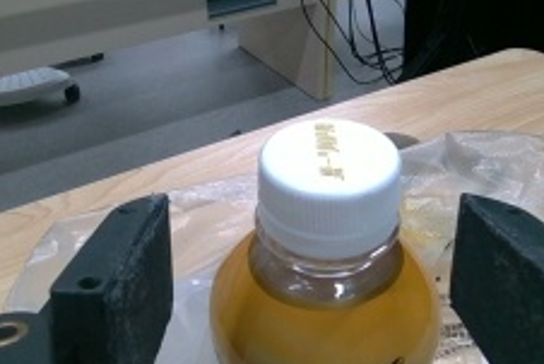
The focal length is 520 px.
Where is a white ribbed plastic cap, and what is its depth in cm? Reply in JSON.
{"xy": [330, 160], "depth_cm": 10.7}
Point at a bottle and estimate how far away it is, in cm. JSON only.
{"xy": [323, 290], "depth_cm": 11.3}
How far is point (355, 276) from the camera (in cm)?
11.2
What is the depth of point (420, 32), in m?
1.449
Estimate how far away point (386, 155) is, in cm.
10.8
